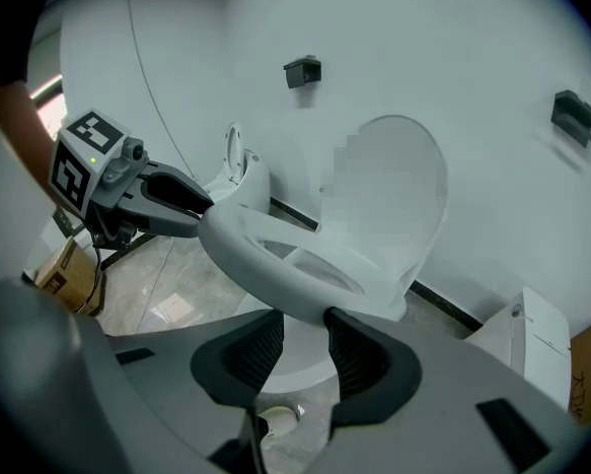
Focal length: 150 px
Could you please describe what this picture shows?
A wide-angle view from a gripper shows a bathroom-like room with white toilets, a second gripper bearing black-and-white markers, and cardboard boxes on the floor.

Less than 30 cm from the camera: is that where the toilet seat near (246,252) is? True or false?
True.

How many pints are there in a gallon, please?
Eight pints

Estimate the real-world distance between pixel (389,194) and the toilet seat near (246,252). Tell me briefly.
~38.9 cm

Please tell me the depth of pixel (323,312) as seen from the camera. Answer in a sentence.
It's 10.4 cm away.

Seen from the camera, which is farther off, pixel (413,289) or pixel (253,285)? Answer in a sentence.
Pixel (413,289) is the more distant one.

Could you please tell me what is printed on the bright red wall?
The wall is white, not red.

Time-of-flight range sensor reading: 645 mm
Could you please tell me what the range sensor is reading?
645 mm

